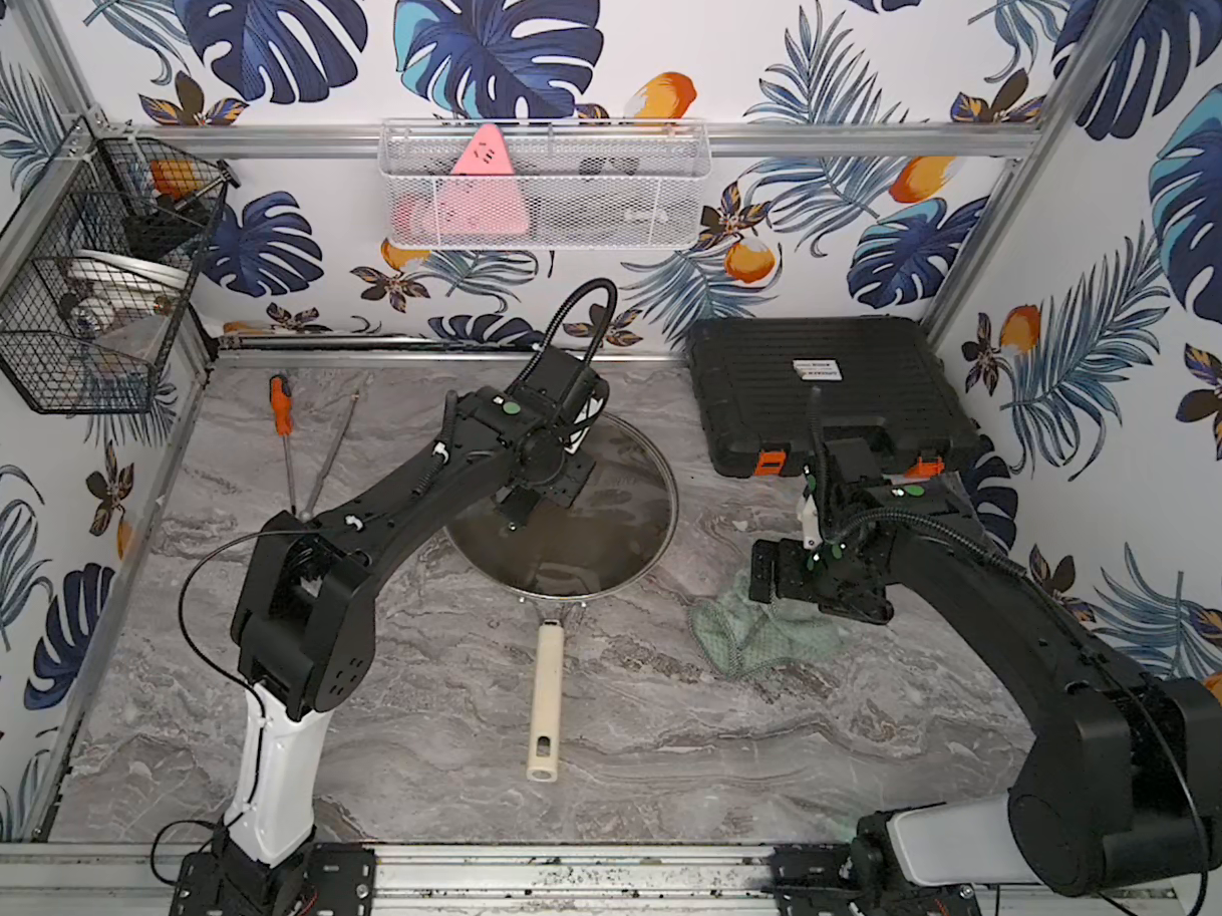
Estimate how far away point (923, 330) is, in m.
1.188
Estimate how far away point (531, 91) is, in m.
0.915
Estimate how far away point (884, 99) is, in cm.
93.0
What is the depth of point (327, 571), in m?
0.550
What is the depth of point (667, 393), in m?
1.211
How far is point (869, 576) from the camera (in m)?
0.694
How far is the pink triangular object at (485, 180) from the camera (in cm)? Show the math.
Actual size ≈ 13.1 cm
Endpoints: (485, 125), (485, 236)
Size in the image = 236 - 125 = 111 px
Focal length ≈ 750 px
Depth = focal length × actual size / size in the image = 750 × 13.1 / 111 = 88.5 cm
